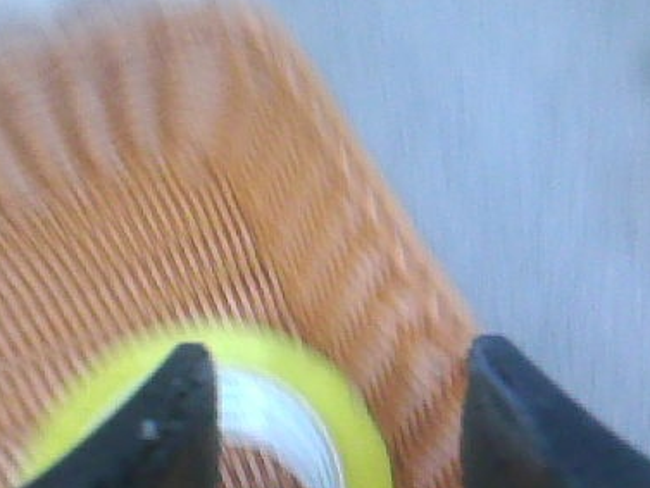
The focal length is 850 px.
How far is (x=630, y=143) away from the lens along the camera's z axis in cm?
44.5

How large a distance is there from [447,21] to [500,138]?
90 mm

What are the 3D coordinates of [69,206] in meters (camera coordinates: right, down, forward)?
(-0.109, -0.016, 0.367)

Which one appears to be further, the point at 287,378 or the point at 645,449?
the point at 645,449

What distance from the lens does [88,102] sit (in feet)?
1.143

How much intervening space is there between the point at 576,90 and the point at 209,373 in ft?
1.331

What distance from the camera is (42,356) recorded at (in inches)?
13.08

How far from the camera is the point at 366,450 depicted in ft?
0.892

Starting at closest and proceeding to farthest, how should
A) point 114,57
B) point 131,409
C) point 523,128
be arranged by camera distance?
point 131,409, point 114,57, point 523,128

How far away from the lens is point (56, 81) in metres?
0.338

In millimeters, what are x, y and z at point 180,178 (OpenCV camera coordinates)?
(-65, -30, 384)

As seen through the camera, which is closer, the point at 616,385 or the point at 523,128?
the point at 616,385

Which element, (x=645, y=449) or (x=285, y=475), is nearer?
(x=285, y=475)

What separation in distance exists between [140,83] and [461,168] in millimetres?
165

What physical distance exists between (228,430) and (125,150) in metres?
0.145

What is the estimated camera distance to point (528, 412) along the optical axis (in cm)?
9.1

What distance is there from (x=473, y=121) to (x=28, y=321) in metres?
0.240

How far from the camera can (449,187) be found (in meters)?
0.417

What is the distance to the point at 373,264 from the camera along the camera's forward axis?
0.319m

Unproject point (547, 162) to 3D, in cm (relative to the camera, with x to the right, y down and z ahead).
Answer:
(11.4, -4.2, 43.3)

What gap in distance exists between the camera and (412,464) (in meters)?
0.312

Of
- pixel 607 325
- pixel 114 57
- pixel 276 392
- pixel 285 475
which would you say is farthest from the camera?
pixel 607 325

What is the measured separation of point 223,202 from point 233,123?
0.117 ft
